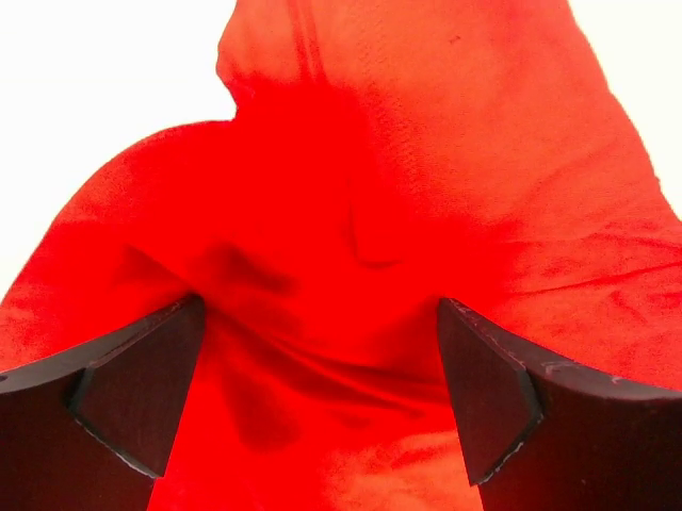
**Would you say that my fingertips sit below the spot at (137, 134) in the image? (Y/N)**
Y.

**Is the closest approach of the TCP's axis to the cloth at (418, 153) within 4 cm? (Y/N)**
N

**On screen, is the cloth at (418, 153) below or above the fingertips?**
Above.

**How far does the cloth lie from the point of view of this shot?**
Approximately 12.5 cm.

